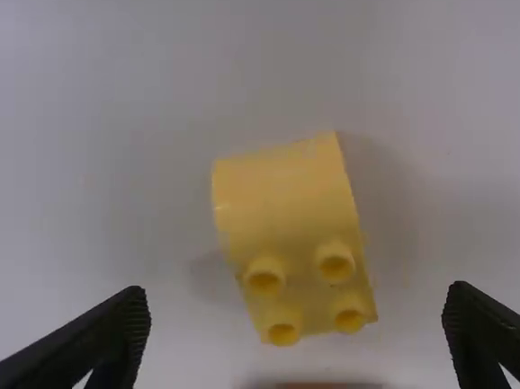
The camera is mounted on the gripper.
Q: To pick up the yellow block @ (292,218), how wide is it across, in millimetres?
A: Approx. 31 millimetres
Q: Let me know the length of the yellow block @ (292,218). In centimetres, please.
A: Approx. 5.0 centimetres
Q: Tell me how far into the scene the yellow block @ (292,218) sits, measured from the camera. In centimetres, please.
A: Approx. 7.9 centimetres
